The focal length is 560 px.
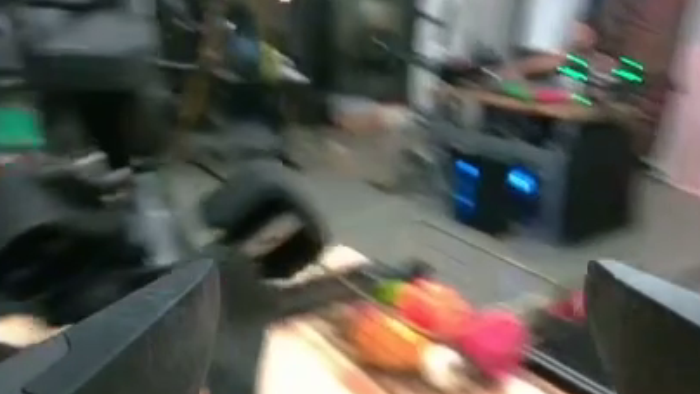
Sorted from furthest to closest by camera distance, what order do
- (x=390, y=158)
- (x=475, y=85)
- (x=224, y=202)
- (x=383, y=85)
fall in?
(x=383, y=85) > (x=390, y=158) > (x=475, y=85) > (x=224, y=202)

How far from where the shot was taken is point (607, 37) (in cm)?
374.6

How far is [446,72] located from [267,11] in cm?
165.5

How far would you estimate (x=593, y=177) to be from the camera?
327.6cm

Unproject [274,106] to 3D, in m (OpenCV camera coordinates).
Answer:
(-0.644, -0.775, 4.871)

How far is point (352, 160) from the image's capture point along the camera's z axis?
5.02 metres

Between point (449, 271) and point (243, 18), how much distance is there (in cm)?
293.9

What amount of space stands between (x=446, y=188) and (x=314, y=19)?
201.6cm

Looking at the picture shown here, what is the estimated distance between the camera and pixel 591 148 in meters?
3.21

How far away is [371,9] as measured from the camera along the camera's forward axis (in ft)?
17.11

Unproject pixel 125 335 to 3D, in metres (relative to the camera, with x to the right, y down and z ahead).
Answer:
(-0.029, 0.018, 0.074)

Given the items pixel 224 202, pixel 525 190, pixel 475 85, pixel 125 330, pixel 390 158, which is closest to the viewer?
pixel 125 330

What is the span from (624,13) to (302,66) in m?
2.64

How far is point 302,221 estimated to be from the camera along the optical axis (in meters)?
0.25

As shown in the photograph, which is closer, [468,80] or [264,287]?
[264,287]

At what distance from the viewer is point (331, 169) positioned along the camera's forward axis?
480.4cm

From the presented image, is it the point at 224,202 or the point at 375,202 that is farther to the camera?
the point at 375,202

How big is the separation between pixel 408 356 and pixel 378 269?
0.879 feet

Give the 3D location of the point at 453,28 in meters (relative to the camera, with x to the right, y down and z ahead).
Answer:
(0.903, -1.469, 4.906)

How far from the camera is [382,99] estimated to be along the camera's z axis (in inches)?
213.81

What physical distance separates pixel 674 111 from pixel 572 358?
411.8 cm

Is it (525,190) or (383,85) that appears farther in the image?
(383,85)

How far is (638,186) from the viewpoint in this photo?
11.579 ft
